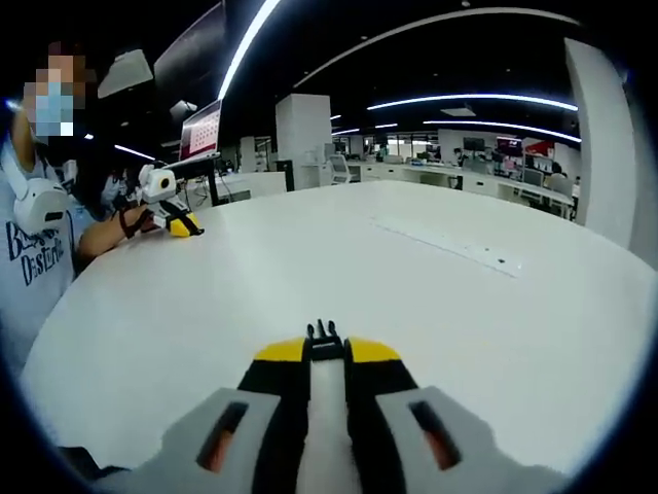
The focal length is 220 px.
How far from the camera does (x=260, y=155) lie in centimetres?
519.0

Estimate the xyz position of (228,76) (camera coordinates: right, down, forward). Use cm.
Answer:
(-157.8, -267.0, 237.3)

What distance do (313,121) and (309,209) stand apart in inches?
189.01

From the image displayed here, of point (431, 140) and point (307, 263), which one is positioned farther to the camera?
point (431, 140)

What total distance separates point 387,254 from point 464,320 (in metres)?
0.124

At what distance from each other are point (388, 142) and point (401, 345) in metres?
6.017

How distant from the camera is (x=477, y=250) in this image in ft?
0.758

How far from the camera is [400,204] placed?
1.592ft

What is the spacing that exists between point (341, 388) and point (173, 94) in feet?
15.931

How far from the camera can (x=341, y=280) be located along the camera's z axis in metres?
0.198

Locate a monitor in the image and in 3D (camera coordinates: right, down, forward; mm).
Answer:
(200, 132), at (-549, -488, 722)

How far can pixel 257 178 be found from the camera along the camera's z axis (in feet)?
6.483

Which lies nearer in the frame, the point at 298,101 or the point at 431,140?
the point at 298,101

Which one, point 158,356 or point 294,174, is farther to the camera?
point 294,174

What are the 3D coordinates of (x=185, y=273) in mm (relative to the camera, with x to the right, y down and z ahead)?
(-175, 34, 223)

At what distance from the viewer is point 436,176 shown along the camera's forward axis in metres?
2.696

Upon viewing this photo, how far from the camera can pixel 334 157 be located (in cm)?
345.0

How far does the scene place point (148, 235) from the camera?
41.1 cm
